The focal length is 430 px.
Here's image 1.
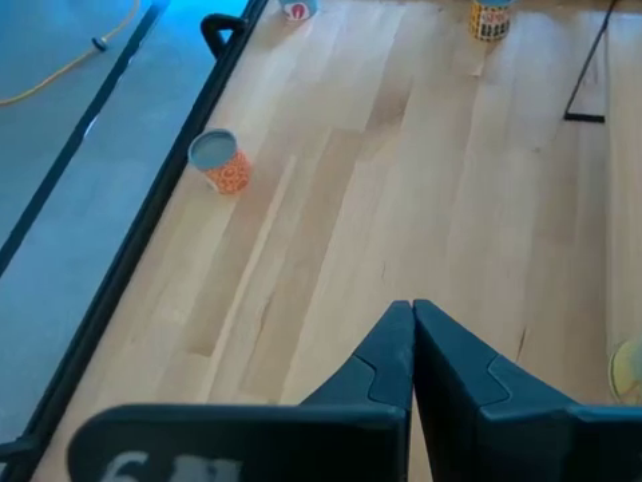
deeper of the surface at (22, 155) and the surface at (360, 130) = surface at (22, 155)
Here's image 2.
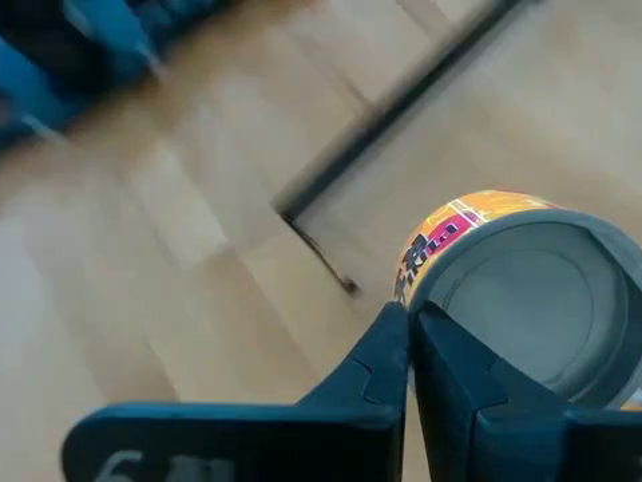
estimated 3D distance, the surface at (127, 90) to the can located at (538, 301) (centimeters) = 41
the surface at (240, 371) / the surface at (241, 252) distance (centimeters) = 9
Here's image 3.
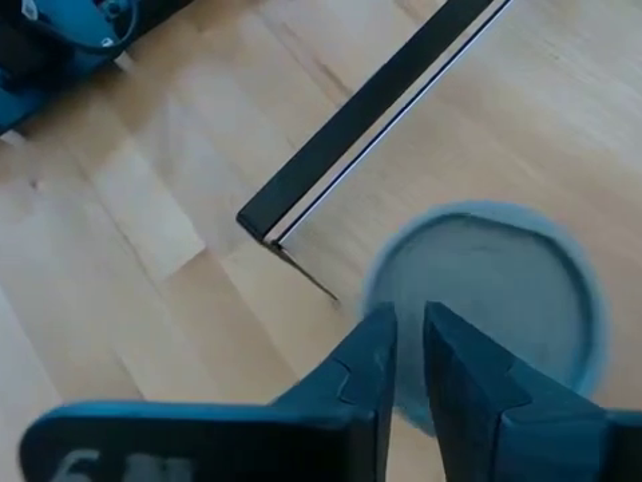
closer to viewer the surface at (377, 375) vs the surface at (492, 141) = surface at (377, 375)
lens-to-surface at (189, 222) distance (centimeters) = 33
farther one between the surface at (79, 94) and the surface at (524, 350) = surface at (79, 94)
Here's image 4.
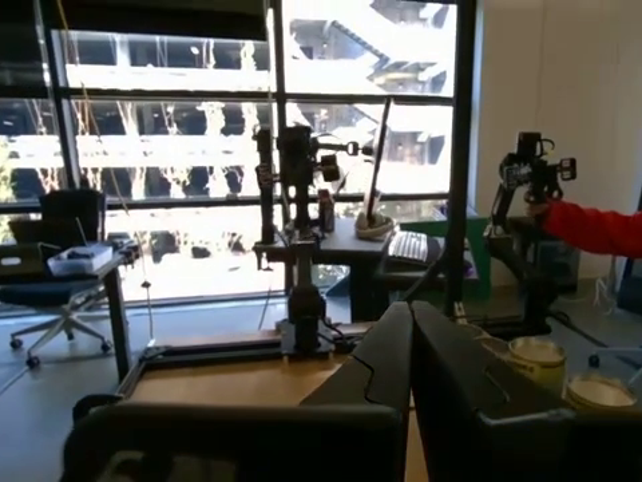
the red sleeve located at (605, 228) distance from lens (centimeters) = 77
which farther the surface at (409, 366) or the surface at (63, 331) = surface at (63, 331)
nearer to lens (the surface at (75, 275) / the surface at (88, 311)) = surface at (75, 275)
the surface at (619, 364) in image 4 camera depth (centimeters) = 240
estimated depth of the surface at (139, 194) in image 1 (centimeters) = 184
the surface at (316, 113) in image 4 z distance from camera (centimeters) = 352
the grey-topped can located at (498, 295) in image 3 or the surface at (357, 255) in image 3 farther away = surface at (357, 255) in image 3
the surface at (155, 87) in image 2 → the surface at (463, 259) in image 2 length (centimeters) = 38
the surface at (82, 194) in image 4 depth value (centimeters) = 305
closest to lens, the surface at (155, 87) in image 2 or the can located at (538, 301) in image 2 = can located at (538, 301) in image 2
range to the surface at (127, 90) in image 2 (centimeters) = 41
